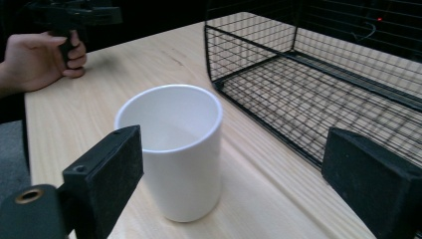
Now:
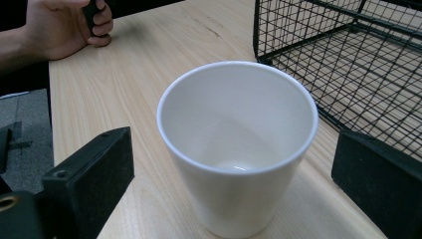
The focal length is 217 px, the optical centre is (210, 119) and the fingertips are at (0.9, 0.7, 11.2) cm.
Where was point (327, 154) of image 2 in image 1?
[264, 154]
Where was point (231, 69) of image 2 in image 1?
[177, 90]
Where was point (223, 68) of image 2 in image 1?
[171, 89]
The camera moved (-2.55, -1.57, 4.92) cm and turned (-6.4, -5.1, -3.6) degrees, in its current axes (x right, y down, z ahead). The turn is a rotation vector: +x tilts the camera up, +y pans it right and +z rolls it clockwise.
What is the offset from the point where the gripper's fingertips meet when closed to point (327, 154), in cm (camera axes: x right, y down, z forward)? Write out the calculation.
Same point in image 1: (264, 154)
Lens distortion: small
Corrected for the turn = (264, 154) rotated by (6.4, 5.1, 3.6) degrees = (283, 134)
Disparity in x = 283 − 327 = -44 px
Pixels from centre = 283 − 210 = 73 px
Depth = (focal length × move right − pixels from centre × move ahead) ÷ disparity = (217 × (-2.55) − 73 × 4.92) ÷ (-44) = (-553.35 − 359.16) ÷ (-44) = -912.51 ÷ (-44) = 20.7 cm
Right of the camera ≈ 11.3 cm
Down from the camera ≈ 3.4 cm
From the fingertips = (right, down, depth) − fingertips = (11.3, 3.4, 20.7) − (0.9, 0.7, 11.2) = (10.4, 2.7, 9.5) cm
If I closed now, would that point be between the fingertips? no
